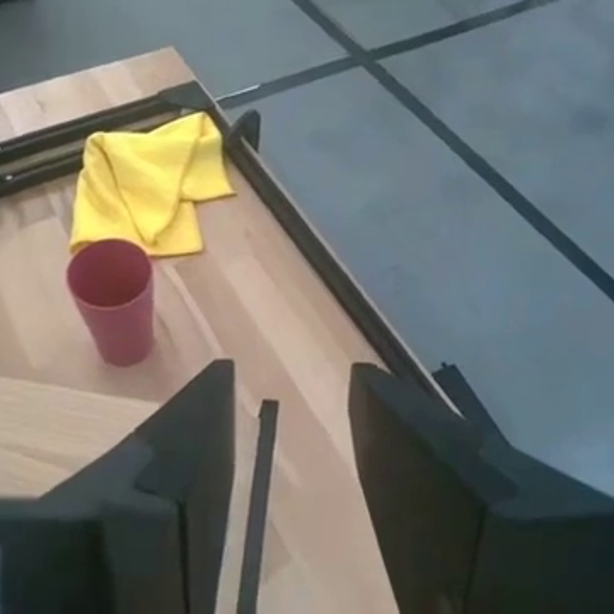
Q: Determine if the end effector, advanced 270 mm along its pointing direction, would still be short of the red tumbler at (x=110, y=272).
A: yes
Q: To grab the red tumbler at (x=110, y=272), do I steer left or right? Reply in plain English.
A: Left for the red tumbler at (x=110, y=272).
